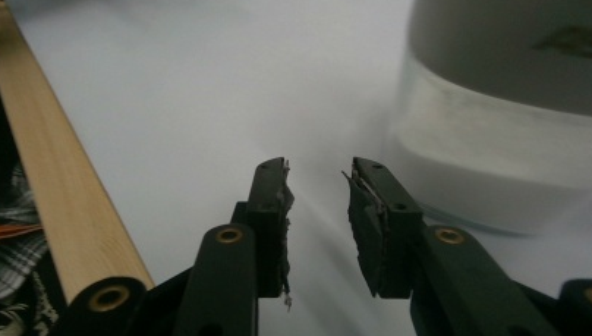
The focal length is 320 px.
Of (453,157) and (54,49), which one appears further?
(54,49)

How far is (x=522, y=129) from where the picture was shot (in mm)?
83

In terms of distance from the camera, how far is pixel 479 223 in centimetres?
12.3

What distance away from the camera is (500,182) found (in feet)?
0.342

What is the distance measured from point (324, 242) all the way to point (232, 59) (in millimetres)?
134

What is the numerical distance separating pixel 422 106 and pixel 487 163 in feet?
0.092

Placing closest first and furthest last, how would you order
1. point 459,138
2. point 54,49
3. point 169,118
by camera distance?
point 459,138 → point 169,118 → point 54,49

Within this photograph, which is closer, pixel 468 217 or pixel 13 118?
pixel 468 217

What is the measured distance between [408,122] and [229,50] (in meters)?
0.145

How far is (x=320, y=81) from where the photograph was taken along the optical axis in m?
0.184

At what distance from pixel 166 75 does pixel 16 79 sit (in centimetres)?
15.2

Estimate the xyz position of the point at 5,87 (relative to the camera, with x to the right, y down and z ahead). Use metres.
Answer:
(-0.235, -0.065, 0.251)

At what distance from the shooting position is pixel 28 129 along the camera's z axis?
8.64 inches

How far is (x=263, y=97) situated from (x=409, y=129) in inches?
3.80

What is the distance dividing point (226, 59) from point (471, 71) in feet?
0.532

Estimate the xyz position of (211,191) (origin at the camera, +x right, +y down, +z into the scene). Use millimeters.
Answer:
(-40, 11, 151)

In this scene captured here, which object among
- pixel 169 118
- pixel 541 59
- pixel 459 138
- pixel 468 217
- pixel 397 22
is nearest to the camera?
pixel 541 59

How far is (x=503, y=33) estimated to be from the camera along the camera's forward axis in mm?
66

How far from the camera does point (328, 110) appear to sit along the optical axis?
17.1 centimetres

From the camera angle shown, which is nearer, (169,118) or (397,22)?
(169,118)

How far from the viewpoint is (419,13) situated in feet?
0.265

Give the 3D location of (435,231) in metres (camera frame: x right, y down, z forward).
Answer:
(0.031, 0.014, 0.072)

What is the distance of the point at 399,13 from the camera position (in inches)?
8.34
